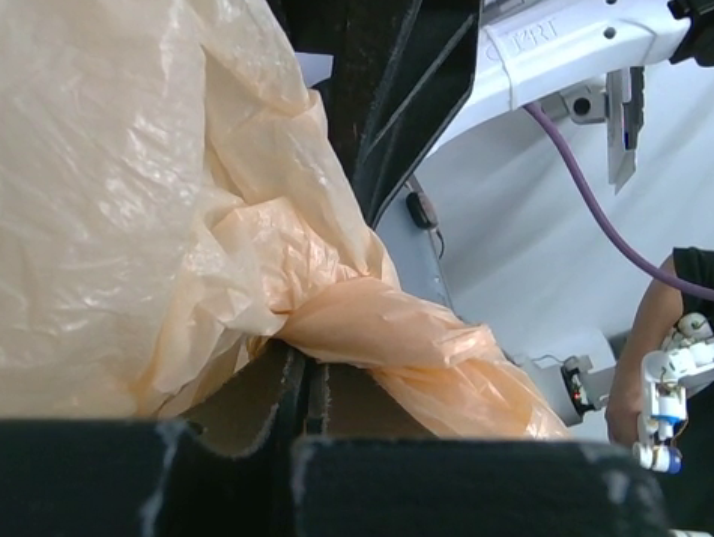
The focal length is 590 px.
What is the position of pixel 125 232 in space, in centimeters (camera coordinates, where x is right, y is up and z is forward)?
(-3.7, 0.6, 9.3)

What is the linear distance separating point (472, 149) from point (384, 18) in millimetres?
1063

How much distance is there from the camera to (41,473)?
3.2cm

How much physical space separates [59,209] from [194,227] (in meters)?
0.022

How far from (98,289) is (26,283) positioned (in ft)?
0.033

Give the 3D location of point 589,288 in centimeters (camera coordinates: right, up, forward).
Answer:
(69.5, -5.7, 177.3)

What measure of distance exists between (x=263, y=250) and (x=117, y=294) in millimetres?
27

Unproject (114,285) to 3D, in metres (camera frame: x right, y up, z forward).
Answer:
(-0.038, -0.003, 0.091)

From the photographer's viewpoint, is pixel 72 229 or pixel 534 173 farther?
pixel 534 173

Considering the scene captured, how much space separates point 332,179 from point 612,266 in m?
1.728

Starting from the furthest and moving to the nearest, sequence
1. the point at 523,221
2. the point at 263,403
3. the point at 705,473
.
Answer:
the point at 523,221 > the point at 705,473 > the point at 263,403

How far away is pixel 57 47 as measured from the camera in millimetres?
89

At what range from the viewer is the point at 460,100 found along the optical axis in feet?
0.532

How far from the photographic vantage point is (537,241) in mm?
1494

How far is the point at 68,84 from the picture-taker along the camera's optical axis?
0.291ft

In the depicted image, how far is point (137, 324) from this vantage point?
93 millimetres

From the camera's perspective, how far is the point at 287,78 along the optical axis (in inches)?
4.41

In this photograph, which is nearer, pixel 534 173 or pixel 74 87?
pixel 74 87

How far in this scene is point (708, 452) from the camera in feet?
2.903

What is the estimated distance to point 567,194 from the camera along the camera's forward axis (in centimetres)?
134.0

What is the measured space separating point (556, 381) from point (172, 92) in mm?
1056

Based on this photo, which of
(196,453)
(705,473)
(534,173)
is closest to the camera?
(196,453)

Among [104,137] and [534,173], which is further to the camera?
[534,173]
